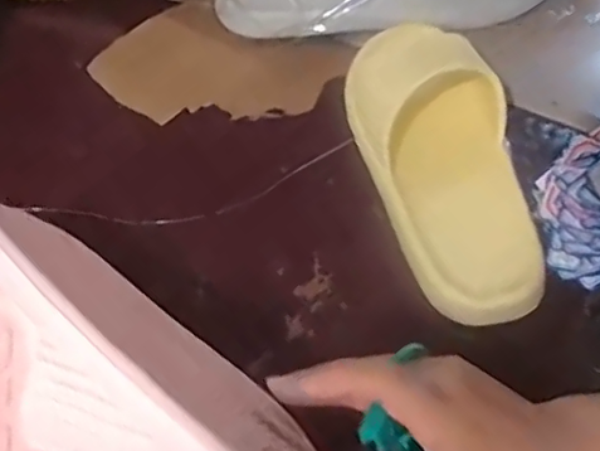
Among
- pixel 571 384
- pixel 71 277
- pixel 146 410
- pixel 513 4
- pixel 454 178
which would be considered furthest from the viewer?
pixel 571 384

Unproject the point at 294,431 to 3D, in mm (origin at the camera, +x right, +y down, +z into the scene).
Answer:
(-2, 104, 363)

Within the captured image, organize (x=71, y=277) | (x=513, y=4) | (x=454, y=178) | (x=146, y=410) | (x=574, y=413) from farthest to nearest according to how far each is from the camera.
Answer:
(x=513, y=4), (x=454, y=178), (x=71, y=277), (x=574, y=413), (x=146, y=410)

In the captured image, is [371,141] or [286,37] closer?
[371,141]

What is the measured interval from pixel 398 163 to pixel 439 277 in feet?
0.272

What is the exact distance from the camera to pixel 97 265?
17.44 inches

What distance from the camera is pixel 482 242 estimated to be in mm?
434

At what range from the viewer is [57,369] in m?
0.340

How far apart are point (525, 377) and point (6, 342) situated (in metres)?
0.956

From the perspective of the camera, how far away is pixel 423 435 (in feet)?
1.014

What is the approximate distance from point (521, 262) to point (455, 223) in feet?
0.152

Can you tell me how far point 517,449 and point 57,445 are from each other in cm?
20.9

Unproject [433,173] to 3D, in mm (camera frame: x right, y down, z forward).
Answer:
(87, -34, 453)

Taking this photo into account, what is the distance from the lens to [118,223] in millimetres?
472

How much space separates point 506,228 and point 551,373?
2.767 feet

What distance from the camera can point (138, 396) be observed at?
1.024 ft

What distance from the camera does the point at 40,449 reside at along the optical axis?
335mm

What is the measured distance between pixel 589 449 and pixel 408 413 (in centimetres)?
9.6

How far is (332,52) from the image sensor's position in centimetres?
55.8

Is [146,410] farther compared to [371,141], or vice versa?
[371,141]

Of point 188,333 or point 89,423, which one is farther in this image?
point 188,333

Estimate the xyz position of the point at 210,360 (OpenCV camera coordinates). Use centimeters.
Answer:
(-4.9, 7.4, 39.6)

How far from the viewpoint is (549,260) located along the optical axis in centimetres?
42.9
